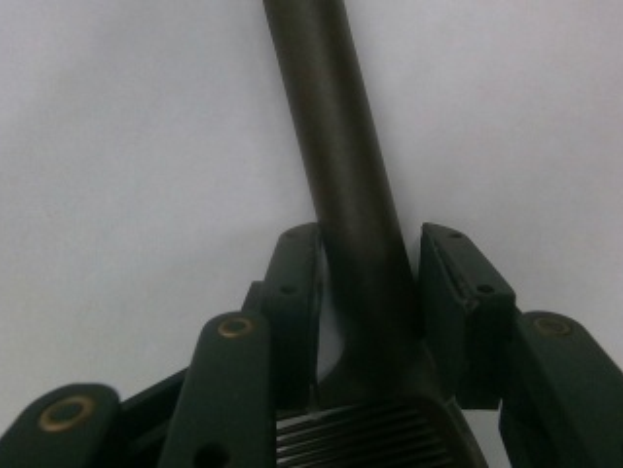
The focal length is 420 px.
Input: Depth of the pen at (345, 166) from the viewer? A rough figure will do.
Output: Roughly 82 mm
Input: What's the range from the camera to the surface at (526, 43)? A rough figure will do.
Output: Roughly 115 mm
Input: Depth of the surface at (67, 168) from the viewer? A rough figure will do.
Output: Roughly 110 mm
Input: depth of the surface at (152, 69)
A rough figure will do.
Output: Roughly 112 mm
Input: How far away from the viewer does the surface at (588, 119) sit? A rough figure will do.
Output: Roughly 115 mm
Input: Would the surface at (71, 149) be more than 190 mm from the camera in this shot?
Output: No
